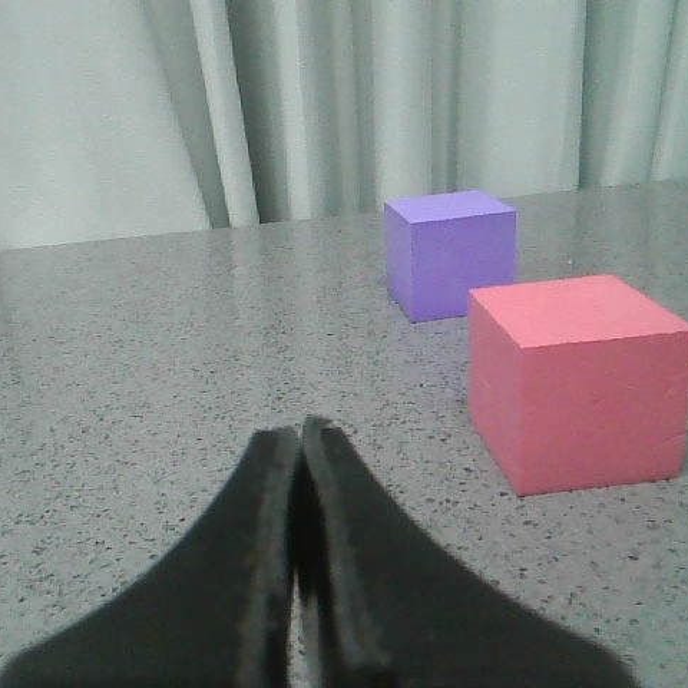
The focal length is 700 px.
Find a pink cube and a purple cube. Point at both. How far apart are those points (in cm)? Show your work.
Pink cube: at (584, 364), depth ≈ 23.4 cm
Purple cube: at (449, 242), depth ≈ 39.0 cm
Offset in the image plane ≈ 5.7 cm
Depth offset = 39.0 - 23.4 = 15.6 cm
Distance = √(offset in the image plane² + depth offset²) = √(5.7² + 15.6²) = 16.6 cm
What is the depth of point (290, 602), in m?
0.087
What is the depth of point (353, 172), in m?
0.671
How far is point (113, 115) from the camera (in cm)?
60.6
